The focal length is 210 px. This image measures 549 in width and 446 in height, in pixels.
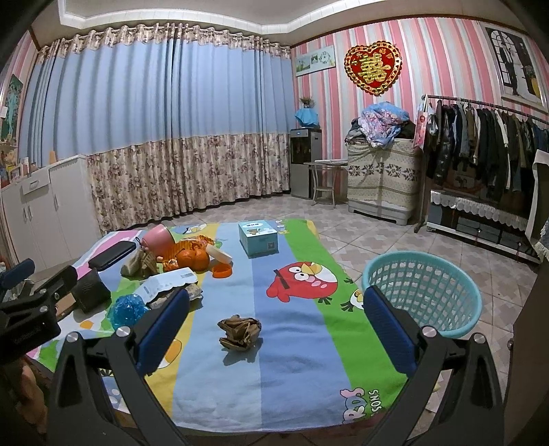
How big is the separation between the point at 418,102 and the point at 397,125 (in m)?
0.524

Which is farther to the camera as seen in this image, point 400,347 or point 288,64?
point 288,64

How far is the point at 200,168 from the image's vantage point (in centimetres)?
245.0

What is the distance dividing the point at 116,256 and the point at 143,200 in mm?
2002

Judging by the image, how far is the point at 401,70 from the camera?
5.407 ft

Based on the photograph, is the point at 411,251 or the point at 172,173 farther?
the point at 172,173

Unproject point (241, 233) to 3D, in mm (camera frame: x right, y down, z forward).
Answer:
(-83, 21, 511)

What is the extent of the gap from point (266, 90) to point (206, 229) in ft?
9.306

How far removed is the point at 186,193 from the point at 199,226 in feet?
6.533

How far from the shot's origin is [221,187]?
8.874 ft

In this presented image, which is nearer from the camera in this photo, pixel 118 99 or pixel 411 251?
pixel 411 251

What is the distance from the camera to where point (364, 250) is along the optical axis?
1.447m

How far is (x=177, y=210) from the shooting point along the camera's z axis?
2.376 m

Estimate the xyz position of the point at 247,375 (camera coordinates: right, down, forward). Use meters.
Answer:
(-0.030, 0.163, 0.186)

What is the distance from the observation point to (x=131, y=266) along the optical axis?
1.166ft

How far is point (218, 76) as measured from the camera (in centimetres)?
217.9

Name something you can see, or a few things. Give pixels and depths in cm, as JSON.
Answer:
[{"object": "crumpled brown paper ball", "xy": [239, 332], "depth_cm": 21.6}, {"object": "teal laundry basket", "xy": [424, 292], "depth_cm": 38.4}]

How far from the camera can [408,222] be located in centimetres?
192.3
